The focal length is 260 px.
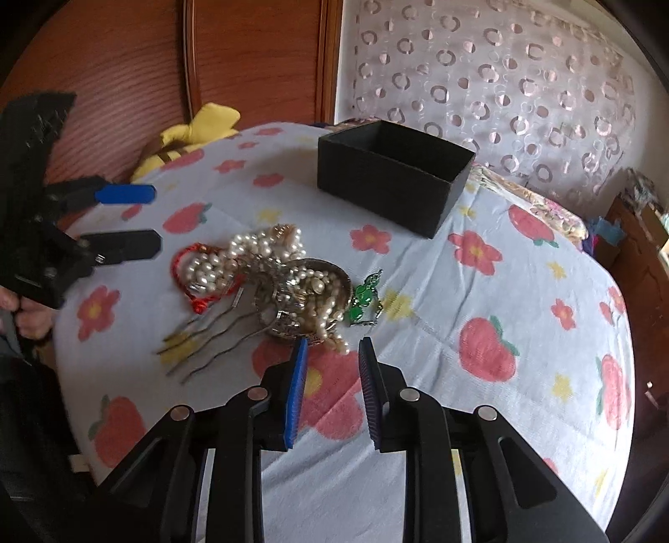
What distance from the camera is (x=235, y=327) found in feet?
0.487

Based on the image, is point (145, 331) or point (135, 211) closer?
point (145, 331)

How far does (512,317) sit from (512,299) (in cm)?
2.0

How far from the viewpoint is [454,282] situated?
181 mm

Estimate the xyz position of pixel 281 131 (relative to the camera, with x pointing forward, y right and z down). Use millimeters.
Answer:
(396, -93, -267)

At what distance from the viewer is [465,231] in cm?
22.6

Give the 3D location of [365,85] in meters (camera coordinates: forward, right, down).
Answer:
(1.691, 0.268, -1.656)

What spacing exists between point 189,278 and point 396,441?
0.541 ft

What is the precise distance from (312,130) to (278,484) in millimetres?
474

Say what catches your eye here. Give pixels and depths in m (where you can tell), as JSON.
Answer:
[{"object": "silver bangle", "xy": [310, 292]}, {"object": "red cord bracelet", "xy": [188, 271]}, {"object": "open black box", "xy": [393, 175], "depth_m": 0.193}, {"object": "metal hair comb", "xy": [209, 338], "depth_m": 0.142}, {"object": "green pendant", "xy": [364, 296], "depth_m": 0.161}]

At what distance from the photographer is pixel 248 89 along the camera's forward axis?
2.501ft

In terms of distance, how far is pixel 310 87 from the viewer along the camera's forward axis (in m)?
1.017

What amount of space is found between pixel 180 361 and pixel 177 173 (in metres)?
0.288

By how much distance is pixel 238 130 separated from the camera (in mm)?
856

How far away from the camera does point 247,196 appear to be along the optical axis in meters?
0.243

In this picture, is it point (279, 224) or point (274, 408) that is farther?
point (279, 224)

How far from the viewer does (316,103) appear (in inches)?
43.94

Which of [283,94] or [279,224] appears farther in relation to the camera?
[283,94]
